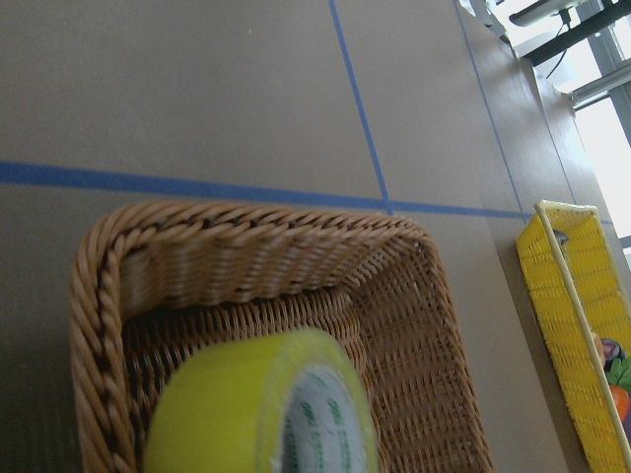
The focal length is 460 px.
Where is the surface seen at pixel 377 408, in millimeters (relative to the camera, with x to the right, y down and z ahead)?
(44, 123, 331)

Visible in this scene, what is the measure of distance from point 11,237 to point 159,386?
0.095 m

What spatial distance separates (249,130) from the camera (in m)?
0.328

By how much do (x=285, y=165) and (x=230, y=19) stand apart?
119 millimetres

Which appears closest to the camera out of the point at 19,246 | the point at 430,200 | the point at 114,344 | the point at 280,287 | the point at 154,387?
the point at 114,344

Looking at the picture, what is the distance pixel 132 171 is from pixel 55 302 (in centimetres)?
8.2

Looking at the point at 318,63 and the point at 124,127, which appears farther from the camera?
the point at 318,63

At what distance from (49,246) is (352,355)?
0.203 metres

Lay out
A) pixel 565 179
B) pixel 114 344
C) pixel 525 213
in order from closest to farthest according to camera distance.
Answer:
1. pixel 114 344
2. pixel 525 213
3. pixel 565 179

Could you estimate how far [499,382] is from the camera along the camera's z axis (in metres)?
0.496

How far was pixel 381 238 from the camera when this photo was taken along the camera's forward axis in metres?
0.292

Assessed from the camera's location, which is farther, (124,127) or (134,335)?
(124,127)

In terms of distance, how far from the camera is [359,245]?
0.286m

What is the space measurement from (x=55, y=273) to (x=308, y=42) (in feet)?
1.013

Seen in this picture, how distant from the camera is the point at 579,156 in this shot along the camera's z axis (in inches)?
49.24

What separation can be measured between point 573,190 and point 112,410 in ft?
3.758

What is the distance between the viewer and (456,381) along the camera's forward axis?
30.8 cm

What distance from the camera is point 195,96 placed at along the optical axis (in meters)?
0.300

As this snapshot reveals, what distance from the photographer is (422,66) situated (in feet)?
1.987

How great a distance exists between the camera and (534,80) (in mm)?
1118

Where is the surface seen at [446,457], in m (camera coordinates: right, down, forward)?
(0.087, 0.147, 0.306)

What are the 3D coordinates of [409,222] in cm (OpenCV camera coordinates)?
(6.4, -1.1, 31.3)

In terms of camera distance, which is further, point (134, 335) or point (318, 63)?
point (318, 63)
